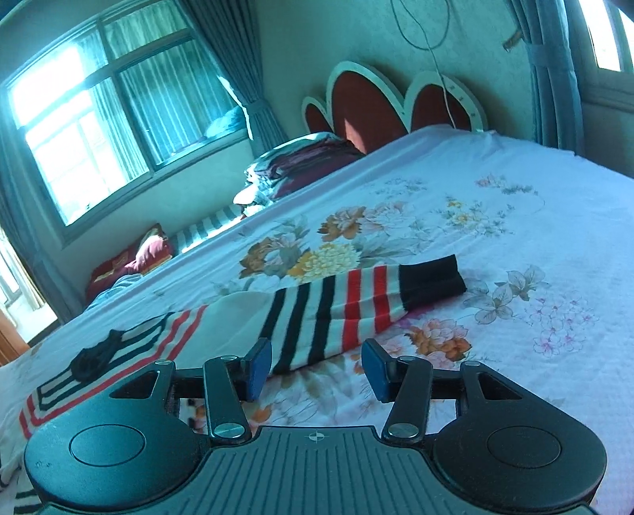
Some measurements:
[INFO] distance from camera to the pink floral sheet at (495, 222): 15.3 inches
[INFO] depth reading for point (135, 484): 1.4 inches
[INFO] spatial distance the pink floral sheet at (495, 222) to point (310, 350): 13.1 inches
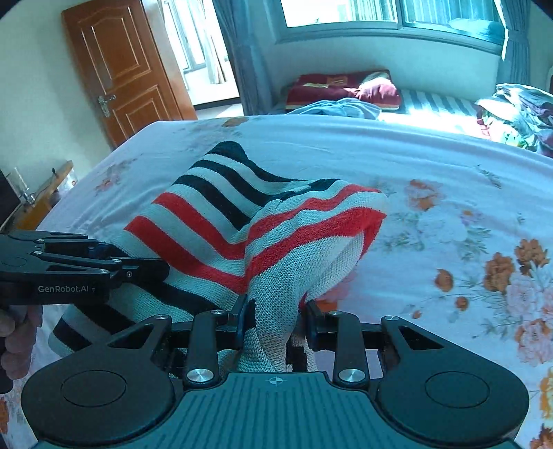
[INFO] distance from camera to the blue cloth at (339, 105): 28.9 inches
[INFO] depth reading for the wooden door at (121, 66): 59.3 inches
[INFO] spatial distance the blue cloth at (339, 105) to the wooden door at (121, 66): 77.8 inches
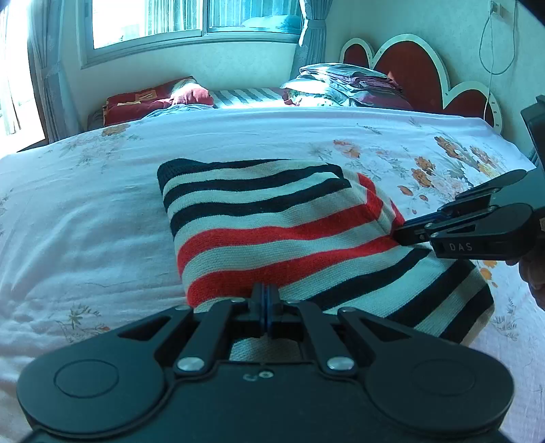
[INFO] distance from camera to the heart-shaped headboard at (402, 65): 49.6 inches
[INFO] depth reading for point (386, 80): 43.9 inches
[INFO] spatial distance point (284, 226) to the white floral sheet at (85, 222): 8.6 inches
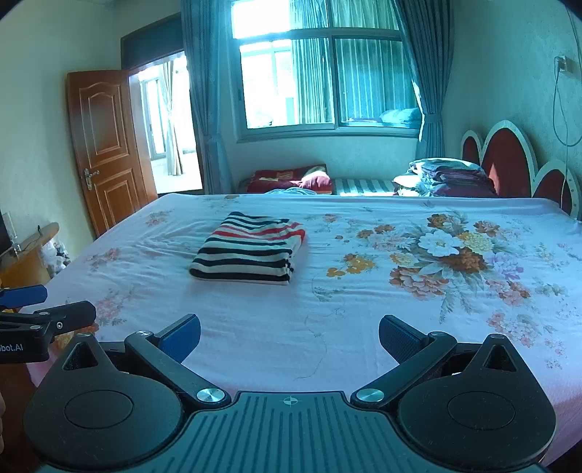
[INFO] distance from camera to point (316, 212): 34.4 inches
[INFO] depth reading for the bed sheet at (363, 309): 18.2 inches
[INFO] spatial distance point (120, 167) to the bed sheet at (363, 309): 106.1 inches
